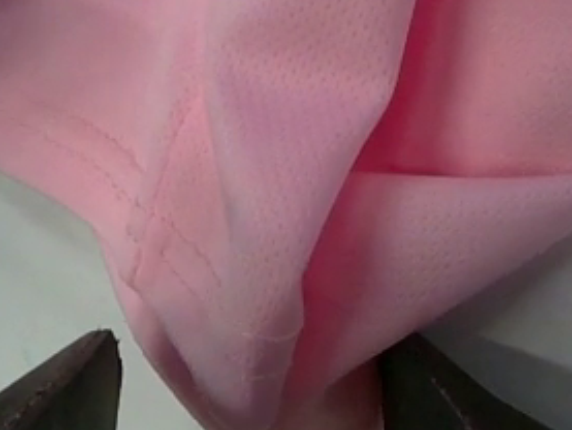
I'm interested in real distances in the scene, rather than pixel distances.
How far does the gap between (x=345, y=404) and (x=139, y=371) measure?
0.079 m

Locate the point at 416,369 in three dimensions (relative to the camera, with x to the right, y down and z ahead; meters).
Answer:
(0.019, 0.023, 0.121)

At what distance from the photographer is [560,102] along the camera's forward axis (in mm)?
104

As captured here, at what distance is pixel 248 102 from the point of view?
0.106 meters

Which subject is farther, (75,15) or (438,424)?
(75,15)

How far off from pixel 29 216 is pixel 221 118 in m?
0.129

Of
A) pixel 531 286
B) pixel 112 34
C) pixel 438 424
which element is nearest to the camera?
pixel 438 424

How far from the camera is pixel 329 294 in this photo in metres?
0.120

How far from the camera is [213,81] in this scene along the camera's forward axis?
11.0 cm

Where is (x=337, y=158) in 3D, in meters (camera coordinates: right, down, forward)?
(0.007, -0.007, 0.106)

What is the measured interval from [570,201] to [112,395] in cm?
8.2

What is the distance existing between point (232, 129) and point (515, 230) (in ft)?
0.130

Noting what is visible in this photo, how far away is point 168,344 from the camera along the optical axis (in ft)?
0.458

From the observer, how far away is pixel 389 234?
0.371 feet

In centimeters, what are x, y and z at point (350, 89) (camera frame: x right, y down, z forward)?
(0.8, -1.6, 10.4)

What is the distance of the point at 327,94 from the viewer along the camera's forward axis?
104 millimetres

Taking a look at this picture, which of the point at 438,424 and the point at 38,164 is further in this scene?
the point at 38,164

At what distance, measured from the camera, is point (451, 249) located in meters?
0.111

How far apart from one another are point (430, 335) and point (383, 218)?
4.2 centimetres

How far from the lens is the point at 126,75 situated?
0.158 metres

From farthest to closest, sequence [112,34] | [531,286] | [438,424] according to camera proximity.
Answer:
1. [112,34]
2. [531,286]
3. [438,424]

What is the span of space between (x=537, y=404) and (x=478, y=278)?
0.034 meters
